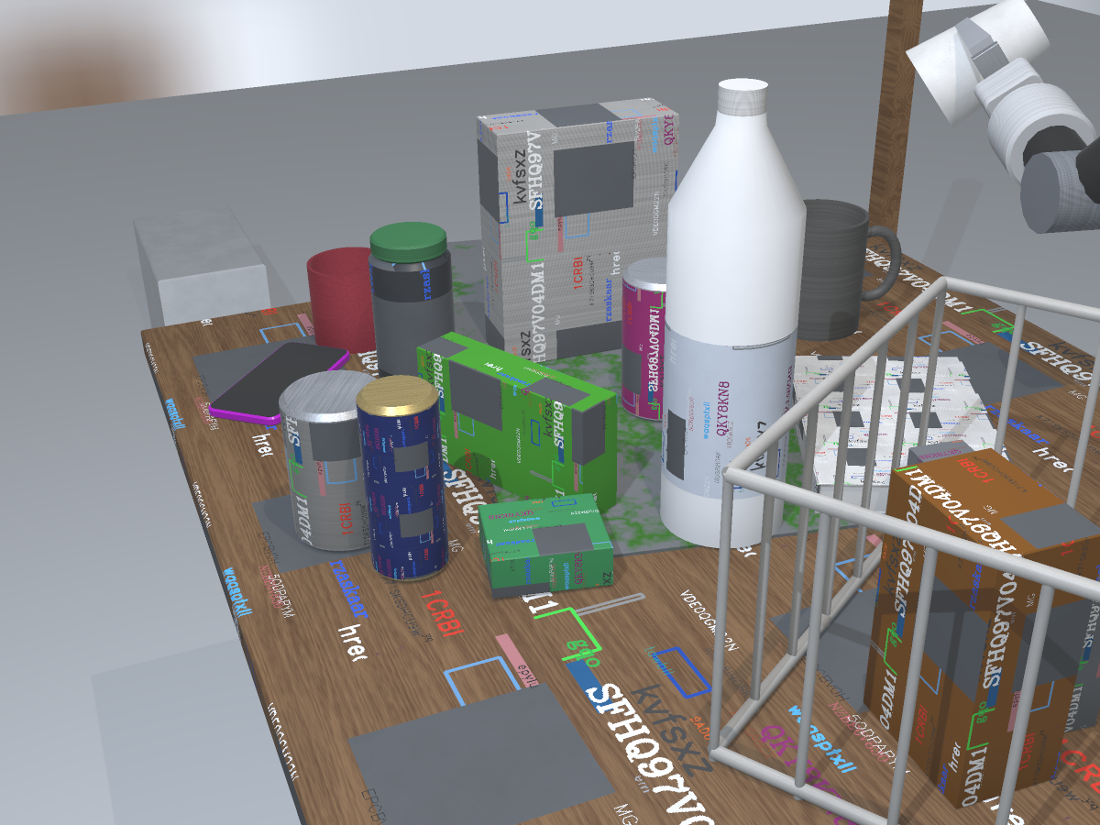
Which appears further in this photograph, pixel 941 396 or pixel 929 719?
pixel 941 396

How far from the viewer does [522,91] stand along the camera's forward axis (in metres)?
5.206

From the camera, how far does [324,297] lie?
1.177m

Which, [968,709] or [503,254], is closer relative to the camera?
[968,709]

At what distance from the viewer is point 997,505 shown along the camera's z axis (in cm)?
65.4

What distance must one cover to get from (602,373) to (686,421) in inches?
11.17

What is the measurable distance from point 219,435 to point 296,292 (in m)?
2.392

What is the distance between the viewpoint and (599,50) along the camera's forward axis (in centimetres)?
581.4

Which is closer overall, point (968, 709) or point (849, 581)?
point (968, 709)

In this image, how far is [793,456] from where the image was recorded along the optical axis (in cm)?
101.3

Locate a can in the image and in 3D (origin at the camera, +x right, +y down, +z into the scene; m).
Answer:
(325, 459), at (-0.150, 0.032, 0.872)

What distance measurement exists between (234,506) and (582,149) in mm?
410

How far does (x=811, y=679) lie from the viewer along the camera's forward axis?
0.657 meters

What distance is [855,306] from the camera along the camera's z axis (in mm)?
1204

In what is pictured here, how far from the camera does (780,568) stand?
88.5 centimetres

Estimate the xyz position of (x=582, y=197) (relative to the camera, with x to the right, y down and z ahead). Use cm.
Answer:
(2.8, -18.4, 111.1)

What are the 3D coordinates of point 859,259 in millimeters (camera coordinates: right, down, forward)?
(281, -139, 1181)

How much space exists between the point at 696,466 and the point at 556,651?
0.162 meters
